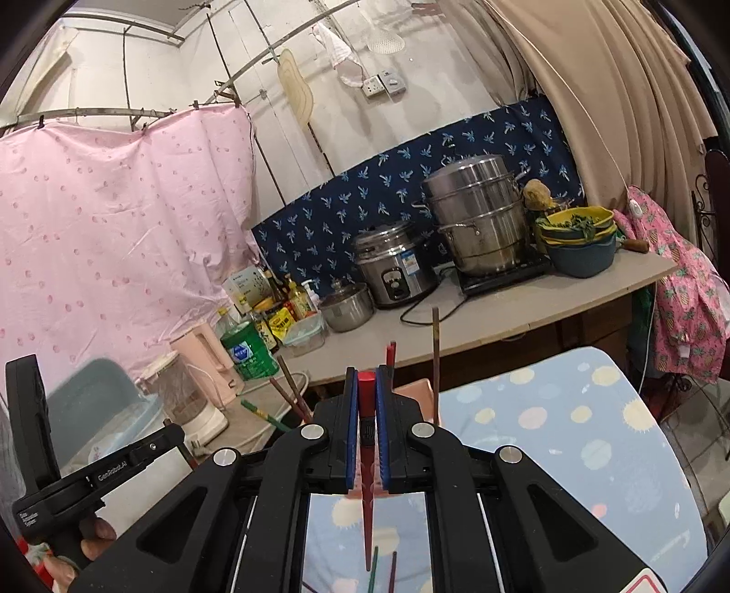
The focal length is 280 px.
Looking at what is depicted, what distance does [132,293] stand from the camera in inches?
25.11

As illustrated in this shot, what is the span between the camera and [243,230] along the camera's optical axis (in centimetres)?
120.1

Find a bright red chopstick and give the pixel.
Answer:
(366, 483)

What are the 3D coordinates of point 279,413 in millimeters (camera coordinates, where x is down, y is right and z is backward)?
(242, -198, -589)

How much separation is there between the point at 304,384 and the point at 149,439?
0.565 metres

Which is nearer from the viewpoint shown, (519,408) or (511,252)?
(519,408)

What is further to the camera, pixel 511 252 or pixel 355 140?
pixel 355 140

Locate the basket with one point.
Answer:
(417, 392)

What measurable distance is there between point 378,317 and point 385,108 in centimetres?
90.1

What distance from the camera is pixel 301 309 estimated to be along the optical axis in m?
1.139

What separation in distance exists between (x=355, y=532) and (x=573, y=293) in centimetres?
66.6

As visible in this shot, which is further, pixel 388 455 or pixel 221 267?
pixel 221 267

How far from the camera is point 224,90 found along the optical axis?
99.2 cm

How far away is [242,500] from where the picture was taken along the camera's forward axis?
6.0cm

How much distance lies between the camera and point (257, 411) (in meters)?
0.309

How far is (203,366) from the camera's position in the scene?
0.692m

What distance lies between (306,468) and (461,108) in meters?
1.319

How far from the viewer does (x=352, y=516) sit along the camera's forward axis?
336mm

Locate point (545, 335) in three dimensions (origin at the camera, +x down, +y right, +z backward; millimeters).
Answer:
(76, 478, -649)
